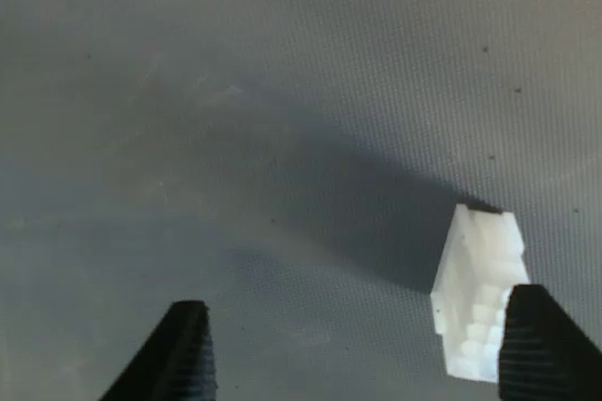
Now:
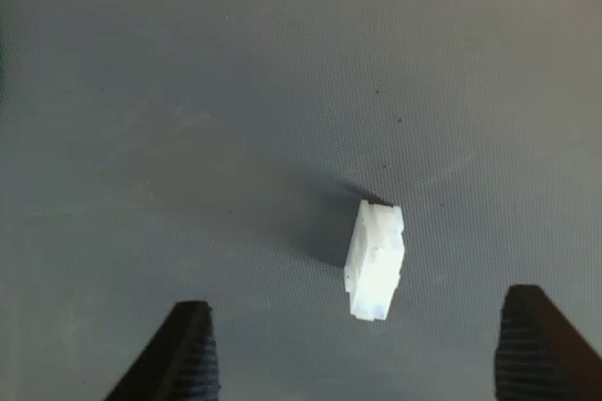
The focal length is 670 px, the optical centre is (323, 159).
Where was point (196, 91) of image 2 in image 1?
[221, 55]
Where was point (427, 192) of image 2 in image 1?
[554, 192]
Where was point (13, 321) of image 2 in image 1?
[2, 356]
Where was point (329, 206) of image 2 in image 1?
[411, 212]
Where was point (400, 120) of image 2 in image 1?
[518, 90]
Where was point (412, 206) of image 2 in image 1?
[532, 212]
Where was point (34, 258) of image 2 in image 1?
[20, 280]
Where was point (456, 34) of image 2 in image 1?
out of view
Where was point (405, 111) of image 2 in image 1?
[527, 77]
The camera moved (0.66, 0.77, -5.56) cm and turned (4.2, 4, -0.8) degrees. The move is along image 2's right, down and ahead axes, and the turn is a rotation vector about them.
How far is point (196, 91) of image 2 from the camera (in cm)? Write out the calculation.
Same point in image 1: (221, 55)
Lens distortion: small
Without the rotation = (221, 55) rotated by (-4.2, -4, 0.8) degrees = (175, 102)
Parallax in x = 175 - 196 = -21 px
Pixels from centre = 175 - 323 = -148 px
Depth = (focal length * move right - pixels from centre * move ahead) / parallax = (670 * 0.66 - (-148) * (-5.56)) / (-21) = (442.2 - 822.88) / (-21) = -380.68 / (-21) = 18.1 cm
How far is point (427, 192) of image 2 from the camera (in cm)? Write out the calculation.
Same point in image 1: (554, 192)
Lens distortion: small
Without the rotation = (554, 192) rotated by (-4.2, -4, 0.8) degrees = (503, 243)
Parallax in x = 503 - 427 = 76 px
Pixels from centre = 503 - 323 = 180 px
Depth = (focal length * move right - pixels from centre * move ahead) / parallax = (670 * 0.66 - 180 * (-5.56)) / 76 = (442.2 - (-1000.8)) / 76 = 1443 / 76 = 19.0 cm
